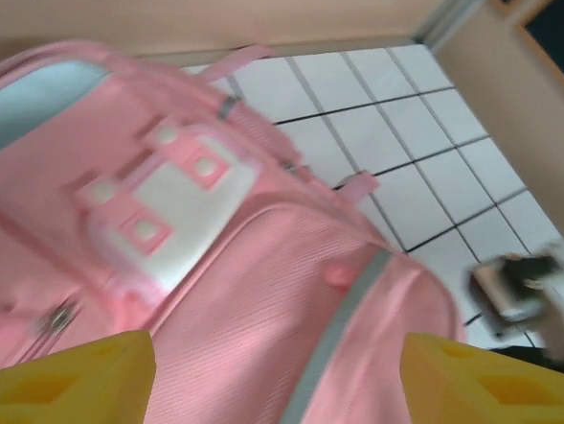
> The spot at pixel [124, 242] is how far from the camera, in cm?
21.5 cm
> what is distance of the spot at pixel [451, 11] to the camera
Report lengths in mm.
641 mm
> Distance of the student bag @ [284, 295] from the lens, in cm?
23.8 cm
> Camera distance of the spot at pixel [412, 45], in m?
0.646 m
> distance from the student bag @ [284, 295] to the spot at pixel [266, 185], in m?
0.081 m
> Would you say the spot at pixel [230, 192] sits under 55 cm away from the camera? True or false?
True
